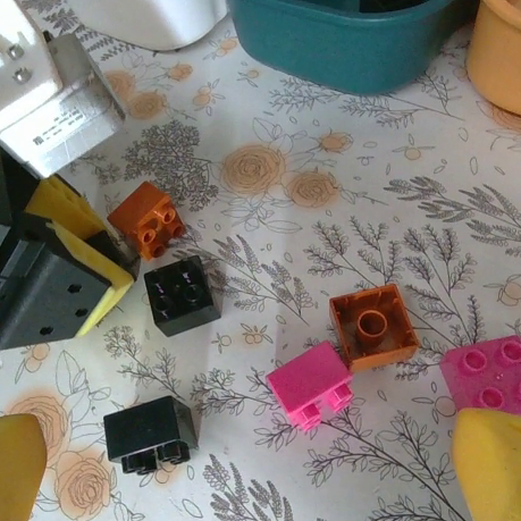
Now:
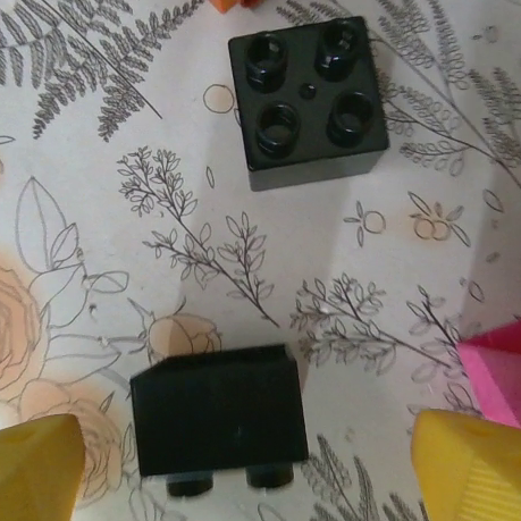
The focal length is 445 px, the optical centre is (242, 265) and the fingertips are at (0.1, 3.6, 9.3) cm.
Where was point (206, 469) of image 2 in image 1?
[135, 450]
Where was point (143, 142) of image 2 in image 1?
[115, 324]
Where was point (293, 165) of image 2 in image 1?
[174, 319]
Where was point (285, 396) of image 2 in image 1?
[167, 411]
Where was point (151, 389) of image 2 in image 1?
[112, 419]
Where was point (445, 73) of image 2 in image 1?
[250, 267]
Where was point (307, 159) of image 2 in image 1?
[179, 315]
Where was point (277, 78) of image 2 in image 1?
[163, 286]
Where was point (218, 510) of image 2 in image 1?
[161, 507]
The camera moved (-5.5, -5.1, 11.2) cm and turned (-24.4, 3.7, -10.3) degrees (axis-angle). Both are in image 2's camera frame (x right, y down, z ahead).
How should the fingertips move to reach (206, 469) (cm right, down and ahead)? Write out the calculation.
Match in image 1: (135, 450)
Lens distortion: small
With the camera's turn undone = (135, 450) rotated by (24.4, -3.7, 10.3) degrees = (99, 230)
Parallax in y = 230 - 469 = -239 px
Pixels from centre = 230 - 265 = -35 px
Depth = (focal length * move down - pixels from centre * move ahead) / parallax = (445 * (-5.1) - (-35) * 11.2) / (-239) = (-2269.5 - (-392)) / (-239) = -1877.5 / (-239) = 7.9 cm
Right of the camera = (x - centre x) * depth / focal length = (206 - 242) * 7.9 / 445 = -0.6 cm
Down from the camera = (y - centre y) * depth / focal length = (469 - 265) * 7.9 / 445 = 3.6 cm
Offset = (right, down, depth) - fingertips = (-0.6, 3.6, 7.9) - (0.1, 3.6, 9.3) = (-0.7, 0.0, -1.4) cm
Is that point where the fingertips would close? yes
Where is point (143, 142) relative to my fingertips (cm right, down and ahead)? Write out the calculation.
Match in image 1: (115, 324)
Lens distortion: small
With the camera's turn undone = (115, 324) rotated by (24.4, -3.7, 10.3) degrees = (85, 101)
Parallax in x = 85 - 143 = -58 px
Pixels from centre = 85 - 242 = -157 px
Depth = (focal length * move right - pixels from centre * move ahead) / parallax = (445 * (-5.5) - (-157) * 11.2) / (-58) = (-2447.5 - (-1758.4)) / (-58) = -689.1 / (-58) = 11.9 cm
Right of the camera = (x - centre x) * depth / focal length = (143 - 242) * 11.9 / 445 = -2.6 cm
Down from the camera = (y - centre y) * depth / focal length = (142 - 265) * 11.9 / 445 = -3.3 cm
Offset = (right, down, depth) - fingertips = (-2.6, -3.3, 11.9) - (0.1, 3.6, 9.3) = (-2.7, -6.9, 2.6) cm
Is that point where the fingertips would close? no
